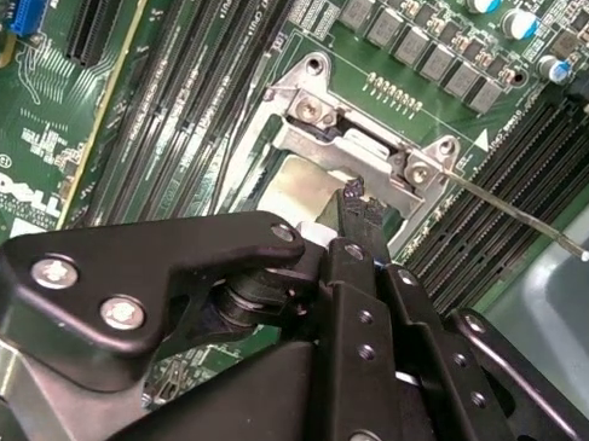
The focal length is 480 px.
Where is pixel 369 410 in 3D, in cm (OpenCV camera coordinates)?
(1.1, 2.8, 7.0)

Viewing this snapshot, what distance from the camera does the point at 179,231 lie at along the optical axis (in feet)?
0.319

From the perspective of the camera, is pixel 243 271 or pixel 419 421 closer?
pixel 419 421

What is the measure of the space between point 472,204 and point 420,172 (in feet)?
0.086

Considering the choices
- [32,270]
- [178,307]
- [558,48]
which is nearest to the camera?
[32,270]

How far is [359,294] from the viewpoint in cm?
10.1

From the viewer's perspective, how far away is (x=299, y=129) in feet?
0.533

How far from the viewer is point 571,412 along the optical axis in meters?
0.100

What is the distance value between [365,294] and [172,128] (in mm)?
102

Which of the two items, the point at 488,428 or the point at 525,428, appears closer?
the point at 488,428

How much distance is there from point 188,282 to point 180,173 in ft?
0.311

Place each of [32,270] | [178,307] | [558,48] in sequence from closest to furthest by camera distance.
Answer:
[32,270], [178,307], [558,48]

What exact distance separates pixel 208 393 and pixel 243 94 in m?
0.119

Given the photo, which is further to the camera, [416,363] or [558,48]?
[558,48]

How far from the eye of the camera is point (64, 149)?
179mm

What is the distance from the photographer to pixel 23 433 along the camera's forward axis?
0.075m

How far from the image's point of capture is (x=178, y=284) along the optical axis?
0.293 ft

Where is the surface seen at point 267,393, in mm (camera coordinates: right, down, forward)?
(-4, 27, 74)

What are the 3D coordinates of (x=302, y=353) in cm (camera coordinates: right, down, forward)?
(0.2, 2.4, 8.6)

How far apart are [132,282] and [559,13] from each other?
15.4 centimetres

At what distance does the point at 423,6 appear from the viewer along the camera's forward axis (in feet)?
0.500

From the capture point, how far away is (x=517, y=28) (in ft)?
0.482

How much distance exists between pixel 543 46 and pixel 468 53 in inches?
0.98
